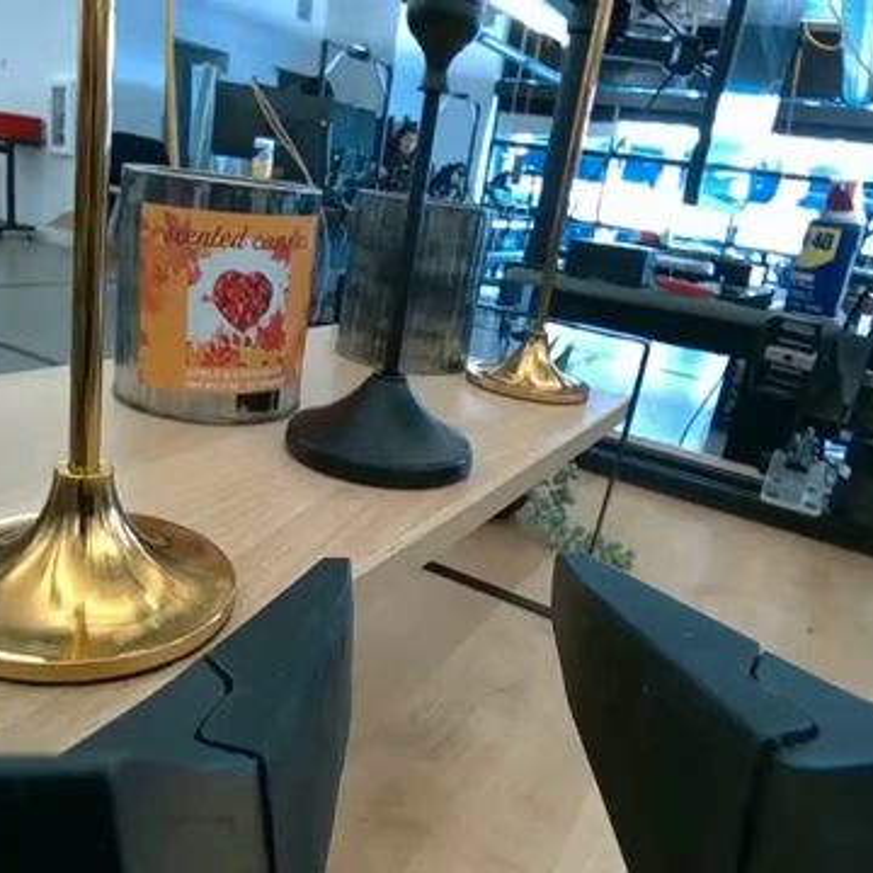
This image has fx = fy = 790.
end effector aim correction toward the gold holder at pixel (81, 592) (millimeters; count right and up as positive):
(-66, -21)
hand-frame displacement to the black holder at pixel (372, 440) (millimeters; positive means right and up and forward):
(-12, -33, 154)
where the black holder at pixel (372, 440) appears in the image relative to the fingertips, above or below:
above
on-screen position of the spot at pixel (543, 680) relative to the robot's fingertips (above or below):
below
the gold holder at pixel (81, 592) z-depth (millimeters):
148
